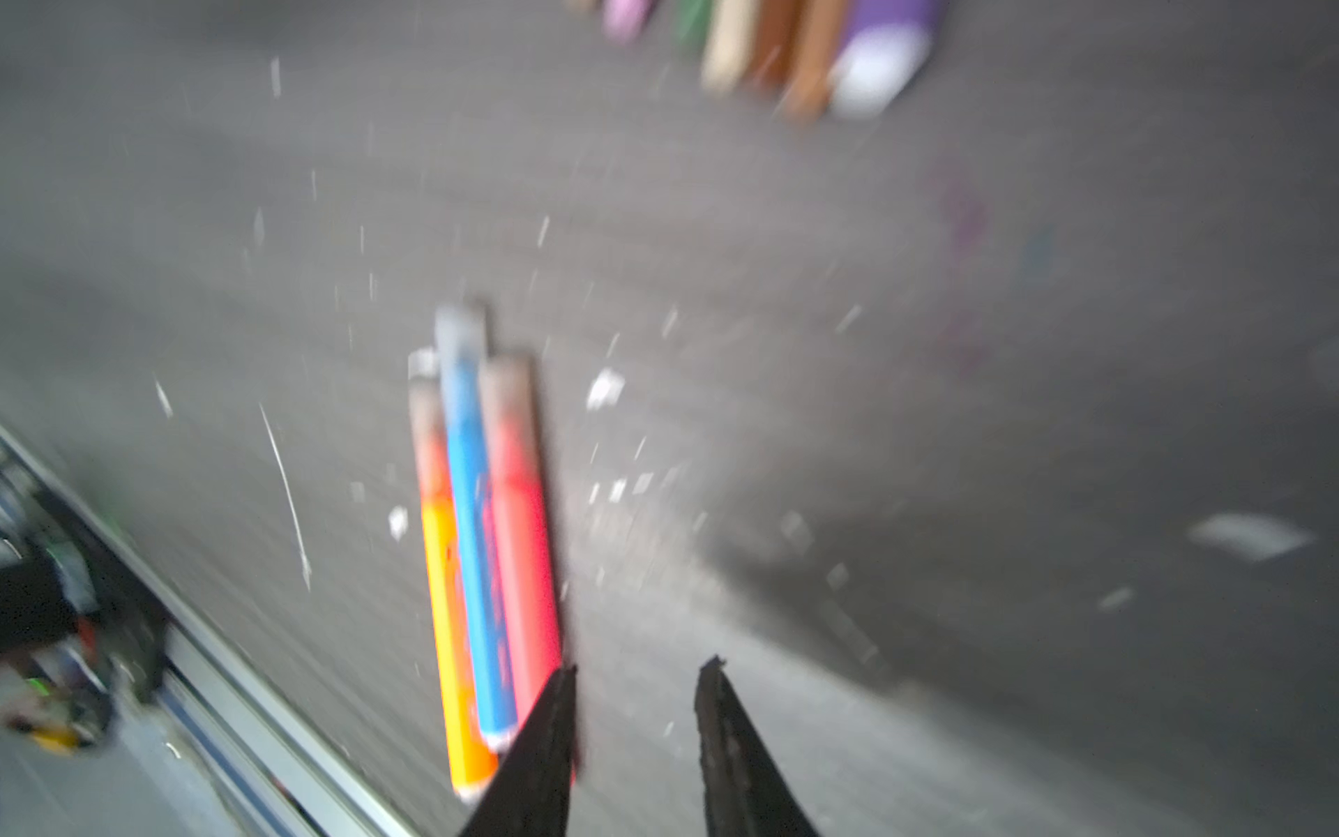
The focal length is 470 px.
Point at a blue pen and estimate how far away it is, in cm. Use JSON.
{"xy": [462, 347], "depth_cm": 14.8}
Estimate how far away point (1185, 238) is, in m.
0.085
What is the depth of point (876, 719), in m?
0.115
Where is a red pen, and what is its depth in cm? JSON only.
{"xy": [504, 373], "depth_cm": 14.1}
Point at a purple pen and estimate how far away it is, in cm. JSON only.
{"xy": [886, 44], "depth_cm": 9.0}
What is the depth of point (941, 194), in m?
0.100
